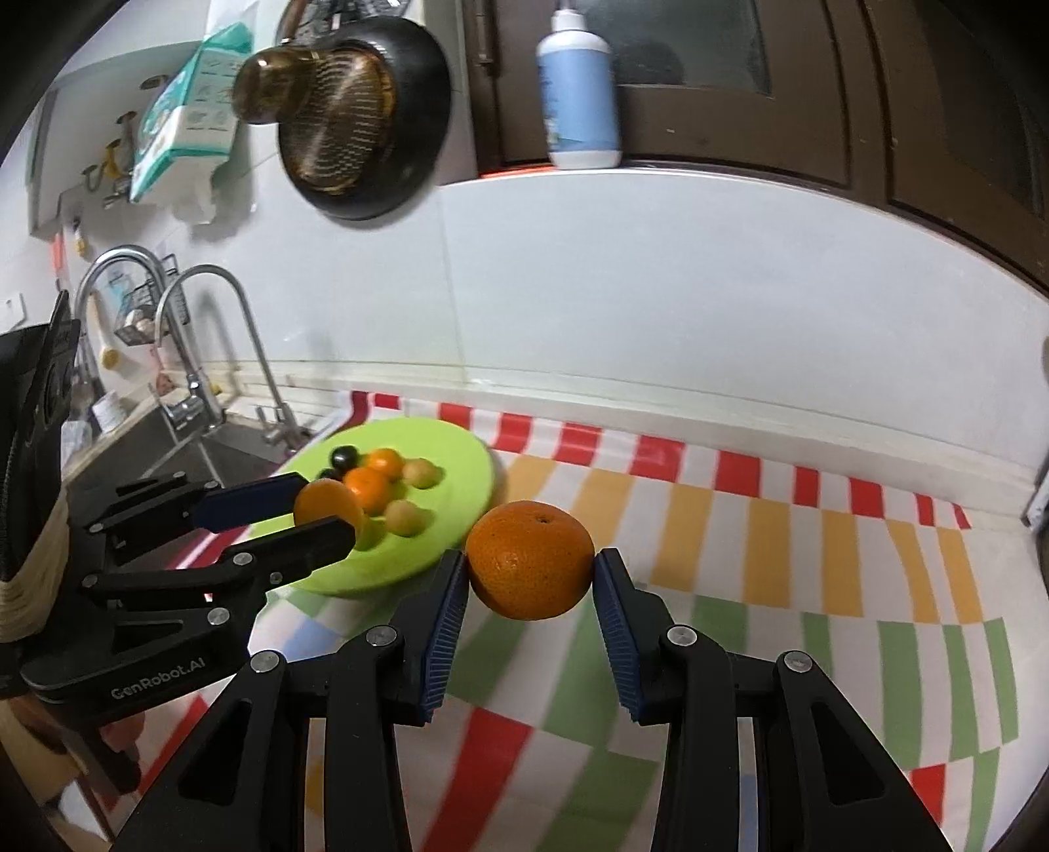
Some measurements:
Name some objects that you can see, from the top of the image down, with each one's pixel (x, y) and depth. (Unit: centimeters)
- chrome faucet: [286, 428], 43.0 cm
- black round fruit: [343, 459], 35.3 cm
- green plate: [463, 492], 31.9 cm

